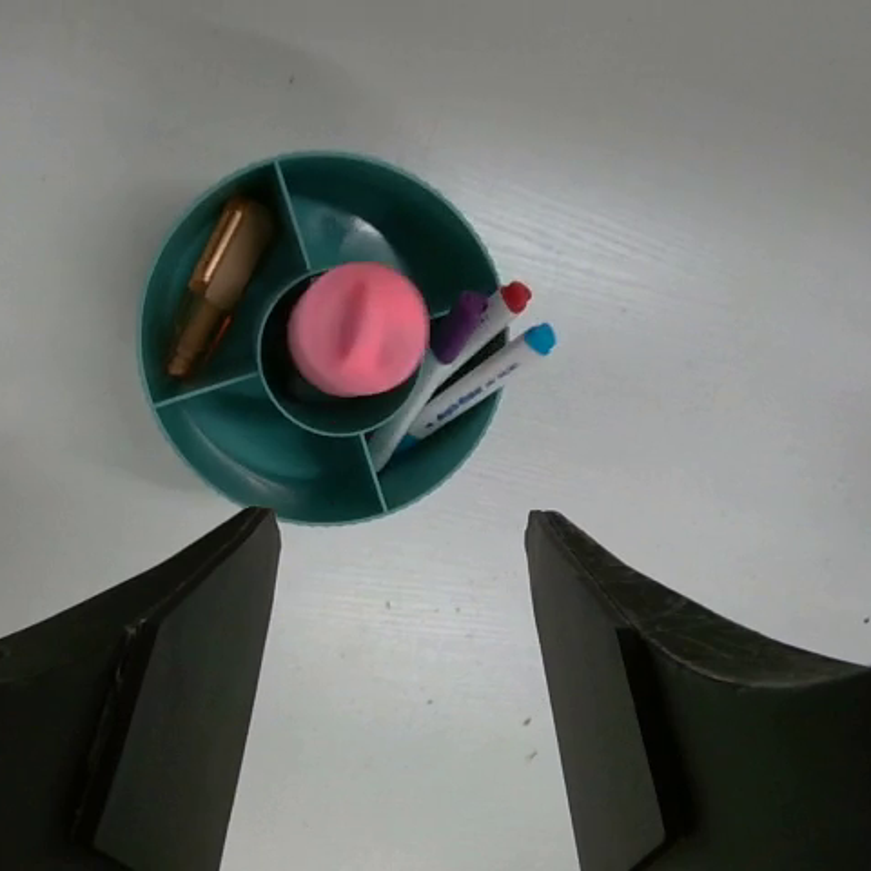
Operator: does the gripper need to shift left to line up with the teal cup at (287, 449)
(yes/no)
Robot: Yes
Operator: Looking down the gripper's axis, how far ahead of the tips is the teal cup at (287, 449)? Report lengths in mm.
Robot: About 121 mm
